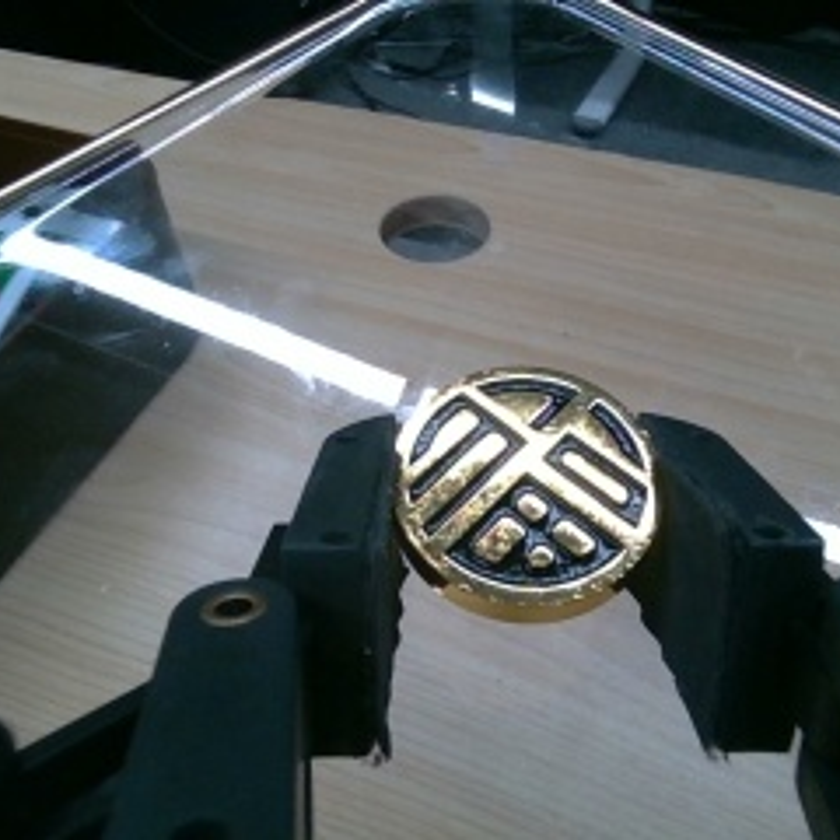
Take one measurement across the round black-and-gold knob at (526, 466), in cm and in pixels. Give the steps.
Physical size: about 3.1 cm
Edges: (526, 369), (526, 621)
Size in pixels = 621 - 369 = 252 px
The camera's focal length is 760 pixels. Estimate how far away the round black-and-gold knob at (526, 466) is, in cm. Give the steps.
Distance from the camera = focal length * physical size / size in pixels = 760 * 3.1 / 252 = 9.3 cm
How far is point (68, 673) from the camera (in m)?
0.22
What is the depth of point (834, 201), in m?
0.35
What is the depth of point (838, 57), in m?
1.76
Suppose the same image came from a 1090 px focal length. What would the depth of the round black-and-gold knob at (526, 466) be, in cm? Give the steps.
Distance from the camera = focal length * physical size / size in pixels = 1090 * 3.1 / 252 = 13.4 cm
